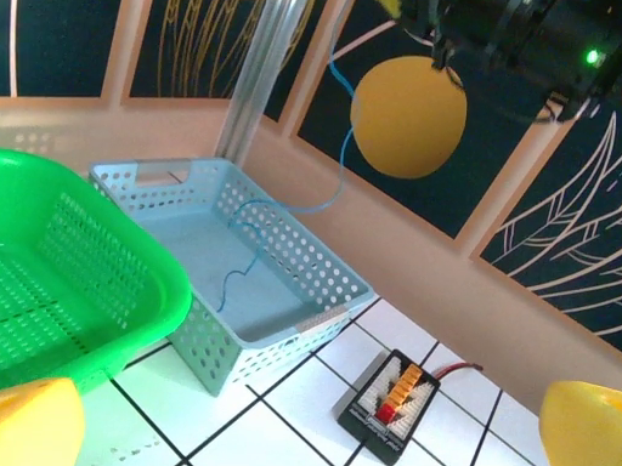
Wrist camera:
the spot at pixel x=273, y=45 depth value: 767 millimetres
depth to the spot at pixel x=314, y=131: 788 millimetres
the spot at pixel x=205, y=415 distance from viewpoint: 424 millimetres
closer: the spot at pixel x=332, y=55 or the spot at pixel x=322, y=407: the spot at pixel x=322, y=407
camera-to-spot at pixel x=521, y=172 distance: 639 millimetres
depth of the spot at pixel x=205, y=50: 699 millimetres
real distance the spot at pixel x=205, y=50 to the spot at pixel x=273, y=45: 121 millimetres
